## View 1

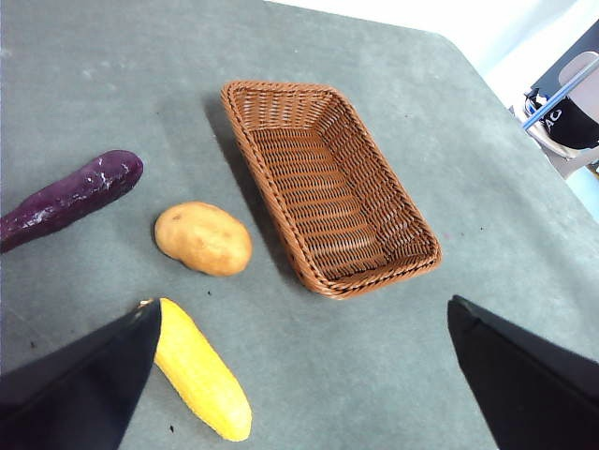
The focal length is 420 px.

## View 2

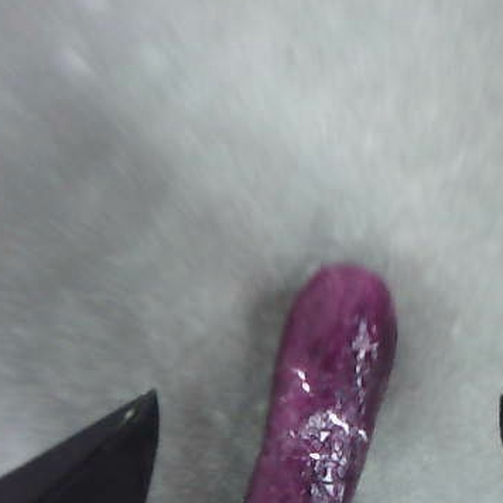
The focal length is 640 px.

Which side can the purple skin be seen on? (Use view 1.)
Left
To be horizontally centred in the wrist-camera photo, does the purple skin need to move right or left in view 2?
Left
